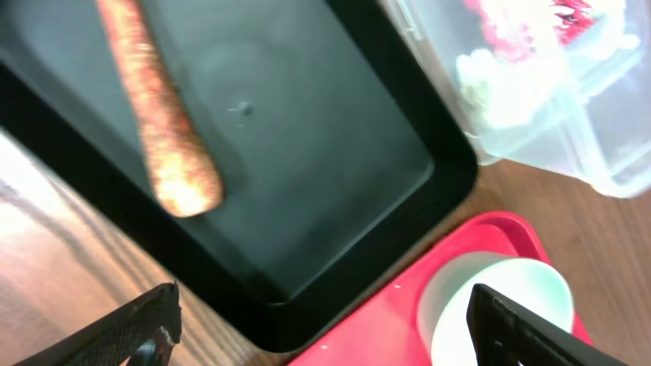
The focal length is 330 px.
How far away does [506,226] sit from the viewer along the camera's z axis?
273 mm

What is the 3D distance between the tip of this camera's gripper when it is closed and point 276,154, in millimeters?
143

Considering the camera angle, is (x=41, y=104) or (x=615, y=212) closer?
(x=41, y=104)

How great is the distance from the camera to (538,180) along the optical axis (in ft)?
0.933

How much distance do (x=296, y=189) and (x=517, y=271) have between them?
17.9 centimetres

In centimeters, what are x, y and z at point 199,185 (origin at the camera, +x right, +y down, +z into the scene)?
(-7.0, 0.1, 18.2)

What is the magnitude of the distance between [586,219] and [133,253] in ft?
1.253

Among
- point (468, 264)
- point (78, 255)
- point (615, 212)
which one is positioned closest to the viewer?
point (78, 255)

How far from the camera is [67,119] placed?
190mm

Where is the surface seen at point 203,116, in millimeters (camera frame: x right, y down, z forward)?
(-77, -42, 207)

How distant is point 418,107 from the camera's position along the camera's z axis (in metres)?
0.219

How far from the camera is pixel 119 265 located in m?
0.215

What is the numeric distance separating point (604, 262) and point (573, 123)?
10.00 inches

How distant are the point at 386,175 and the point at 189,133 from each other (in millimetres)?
136

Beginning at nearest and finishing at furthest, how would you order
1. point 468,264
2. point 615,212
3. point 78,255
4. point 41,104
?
point 41,104 < point 78,255 < point 468,264 < point 615,212

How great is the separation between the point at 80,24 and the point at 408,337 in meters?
0.317

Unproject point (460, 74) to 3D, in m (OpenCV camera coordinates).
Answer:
(0.092, -0.075, 0.226)

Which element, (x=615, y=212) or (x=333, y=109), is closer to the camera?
(x=333, y=109)

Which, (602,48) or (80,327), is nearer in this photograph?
(80,327)

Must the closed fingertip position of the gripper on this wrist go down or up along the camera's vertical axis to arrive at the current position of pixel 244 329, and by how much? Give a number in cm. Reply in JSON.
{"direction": "down", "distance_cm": 5.8}

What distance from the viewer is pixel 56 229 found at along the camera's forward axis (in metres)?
0.202

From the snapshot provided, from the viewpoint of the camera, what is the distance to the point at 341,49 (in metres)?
0.219

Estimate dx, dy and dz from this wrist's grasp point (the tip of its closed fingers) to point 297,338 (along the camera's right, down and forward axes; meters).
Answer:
(-0.018, 0.067, 0.120)

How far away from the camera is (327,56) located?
0.218 meters

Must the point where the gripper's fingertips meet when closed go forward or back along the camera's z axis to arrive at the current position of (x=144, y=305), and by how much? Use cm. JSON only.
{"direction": "back", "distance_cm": 1.7}

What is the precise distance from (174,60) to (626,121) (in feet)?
0.929

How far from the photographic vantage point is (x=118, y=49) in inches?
6.86
